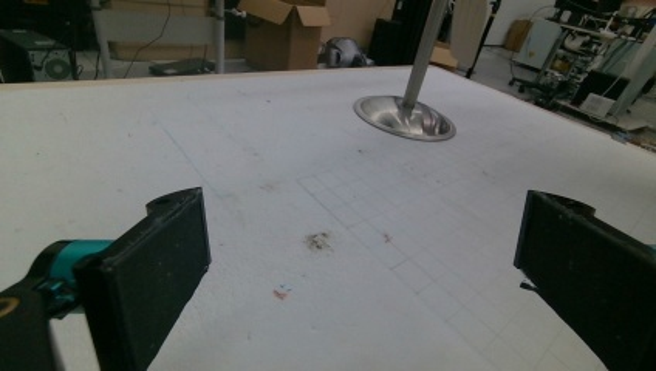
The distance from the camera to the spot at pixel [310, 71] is 59.7 cm.
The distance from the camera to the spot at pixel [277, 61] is 233.0 cm.
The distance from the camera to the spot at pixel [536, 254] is 8.5 cm.
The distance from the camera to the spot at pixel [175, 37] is 175.3 cm.
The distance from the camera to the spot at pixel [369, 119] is 44.9 cm.
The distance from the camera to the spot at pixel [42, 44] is 132.0 cm.
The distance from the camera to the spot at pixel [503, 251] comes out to 27.5 cm.
